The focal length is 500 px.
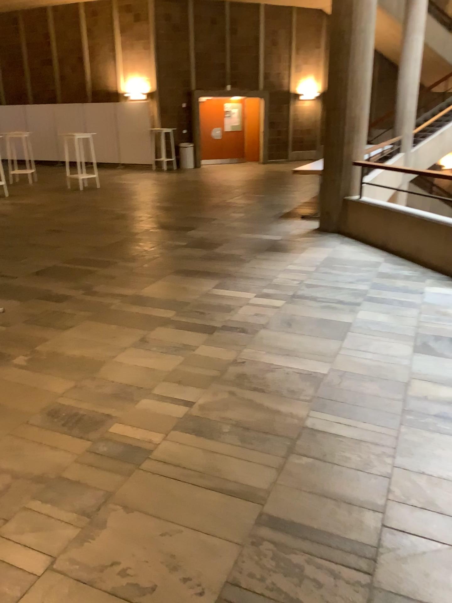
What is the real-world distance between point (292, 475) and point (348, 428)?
1.54ft

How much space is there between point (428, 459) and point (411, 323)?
5.40 feet

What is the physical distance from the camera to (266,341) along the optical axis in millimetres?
3469

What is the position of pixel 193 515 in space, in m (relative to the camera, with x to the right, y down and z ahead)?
(-0.13, 0.85, 1.96)

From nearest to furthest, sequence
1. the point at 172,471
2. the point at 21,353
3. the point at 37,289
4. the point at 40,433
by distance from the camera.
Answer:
1. the point at 172,471
2. the point at 40,433
3. the point at 21,353
4. the point at 37,289

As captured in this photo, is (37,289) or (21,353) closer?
(21,353)

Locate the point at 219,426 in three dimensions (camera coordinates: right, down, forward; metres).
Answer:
(-0.04, 0.64, 2.54)

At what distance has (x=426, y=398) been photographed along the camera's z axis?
110 inches

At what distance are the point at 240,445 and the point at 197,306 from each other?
6.15 ft

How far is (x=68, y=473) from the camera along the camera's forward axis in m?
2.22

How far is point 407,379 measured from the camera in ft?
9.75

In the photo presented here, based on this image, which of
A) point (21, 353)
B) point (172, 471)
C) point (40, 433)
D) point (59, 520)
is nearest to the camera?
point (59, 520)

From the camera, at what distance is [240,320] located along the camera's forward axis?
3.83m

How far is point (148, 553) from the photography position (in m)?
1.80

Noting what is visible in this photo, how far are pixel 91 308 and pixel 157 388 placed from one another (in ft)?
4.95

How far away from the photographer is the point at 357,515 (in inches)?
77.3

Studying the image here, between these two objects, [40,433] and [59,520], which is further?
[40,433]

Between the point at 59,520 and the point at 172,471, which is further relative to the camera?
the point at 172,471

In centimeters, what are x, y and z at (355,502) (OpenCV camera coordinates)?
(52, 82, 204)

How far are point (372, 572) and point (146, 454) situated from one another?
3.59 feet

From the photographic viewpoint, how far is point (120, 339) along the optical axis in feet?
11.7

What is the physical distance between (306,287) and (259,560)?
3013 millimetres

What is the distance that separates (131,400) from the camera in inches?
110
